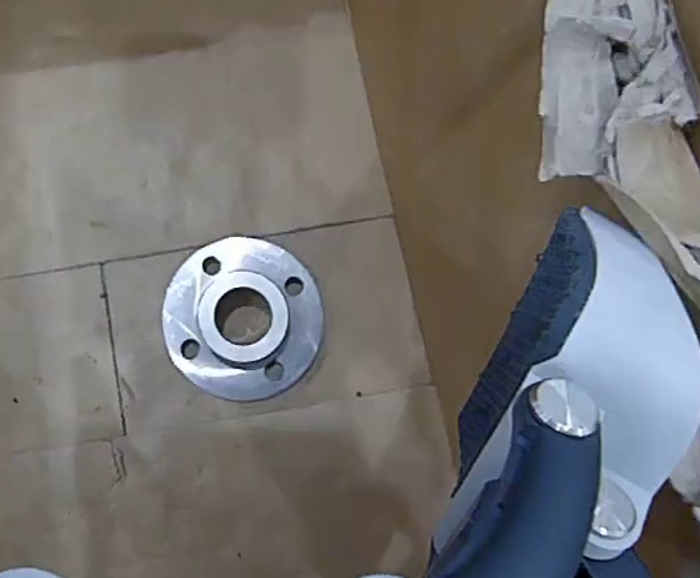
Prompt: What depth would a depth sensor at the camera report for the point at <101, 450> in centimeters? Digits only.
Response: 21.5

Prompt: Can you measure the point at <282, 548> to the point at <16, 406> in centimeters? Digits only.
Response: 10.3

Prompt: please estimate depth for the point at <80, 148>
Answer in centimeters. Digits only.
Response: 21.9

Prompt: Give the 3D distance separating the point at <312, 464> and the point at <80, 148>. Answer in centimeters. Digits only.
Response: 13.9

